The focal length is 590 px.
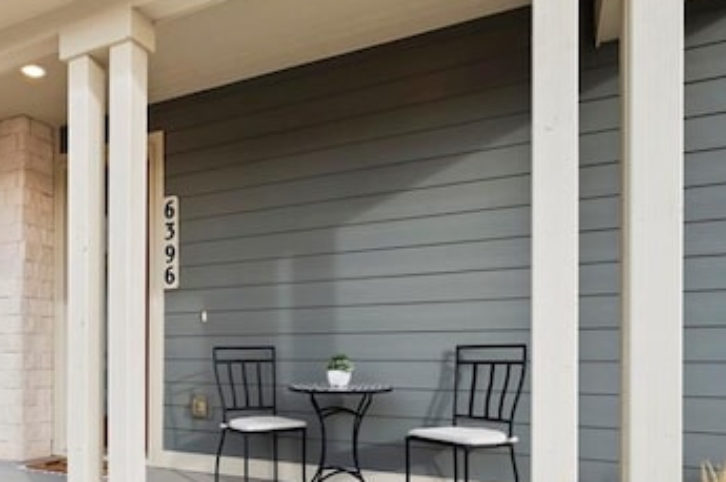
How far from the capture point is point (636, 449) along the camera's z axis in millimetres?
1806

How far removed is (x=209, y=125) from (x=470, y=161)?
169 centimetres

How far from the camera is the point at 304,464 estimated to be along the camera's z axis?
313 cm

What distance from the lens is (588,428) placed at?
9.91ft

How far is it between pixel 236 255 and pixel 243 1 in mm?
1478

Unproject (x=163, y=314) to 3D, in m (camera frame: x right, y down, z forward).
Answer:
(-1.38, 0.51, 3.86)

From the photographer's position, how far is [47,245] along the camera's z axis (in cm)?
414

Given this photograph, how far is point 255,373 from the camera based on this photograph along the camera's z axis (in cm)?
362

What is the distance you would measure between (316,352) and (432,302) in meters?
0.74

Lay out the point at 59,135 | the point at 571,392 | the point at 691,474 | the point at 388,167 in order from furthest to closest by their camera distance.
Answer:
the point at 59,135 → the point at 388,167 → the point at 691,474 → the point at 571,392

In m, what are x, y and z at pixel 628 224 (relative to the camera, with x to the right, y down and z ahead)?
(0.74, -0.03, 1.92)

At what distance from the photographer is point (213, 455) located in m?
3.62

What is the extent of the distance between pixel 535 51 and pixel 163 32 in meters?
2.06

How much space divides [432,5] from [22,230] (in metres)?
3.06

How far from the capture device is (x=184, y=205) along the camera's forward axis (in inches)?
153

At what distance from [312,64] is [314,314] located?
4.90 feet

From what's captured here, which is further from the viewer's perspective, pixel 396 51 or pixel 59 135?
pixel 59 135

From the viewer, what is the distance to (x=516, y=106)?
3.32 meters

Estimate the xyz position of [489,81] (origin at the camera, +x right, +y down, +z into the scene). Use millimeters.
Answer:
(603, -796, 3365)

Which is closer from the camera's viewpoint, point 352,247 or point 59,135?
point 352,247

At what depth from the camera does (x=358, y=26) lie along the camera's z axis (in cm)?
335

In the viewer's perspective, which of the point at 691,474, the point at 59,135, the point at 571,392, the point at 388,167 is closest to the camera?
the point at 571,392
